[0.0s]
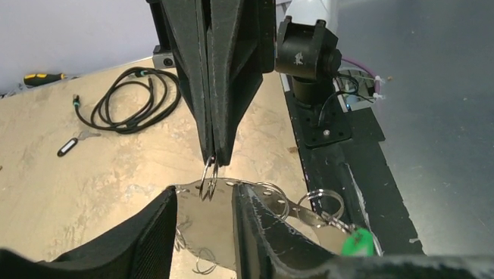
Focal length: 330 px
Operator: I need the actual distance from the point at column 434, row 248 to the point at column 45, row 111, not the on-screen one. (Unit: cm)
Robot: 76.9 cm
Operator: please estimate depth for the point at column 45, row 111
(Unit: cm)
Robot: 70.8 cm
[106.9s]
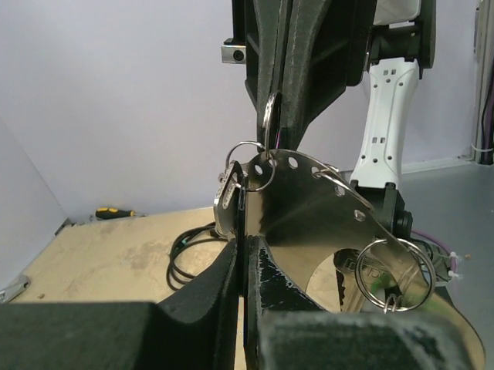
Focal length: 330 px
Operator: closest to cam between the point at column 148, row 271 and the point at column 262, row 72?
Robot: the point at column 262, row 72
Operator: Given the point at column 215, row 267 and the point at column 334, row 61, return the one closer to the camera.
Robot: the point at column 215, row 267
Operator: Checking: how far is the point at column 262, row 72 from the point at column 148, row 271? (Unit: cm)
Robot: 60.0 cm
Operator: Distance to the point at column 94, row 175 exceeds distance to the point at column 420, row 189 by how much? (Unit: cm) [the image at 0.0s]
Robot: 13.8 cm
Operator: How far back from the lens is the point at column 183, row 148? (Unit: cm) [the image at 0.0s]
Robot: 56.0 cm
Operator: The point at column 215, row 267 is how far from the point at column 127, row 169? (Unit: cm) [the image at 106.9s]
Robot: 78.1 cm
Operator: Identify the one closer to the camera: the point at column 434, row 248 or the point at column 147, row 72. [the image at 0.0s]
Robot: the point at column 434, row 248
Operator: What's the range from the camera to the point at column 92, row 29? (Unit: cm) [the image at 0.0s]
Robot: 72.3 cm
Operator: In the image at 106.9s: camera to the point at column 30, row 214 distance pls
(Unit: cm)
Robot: 84.4 cm
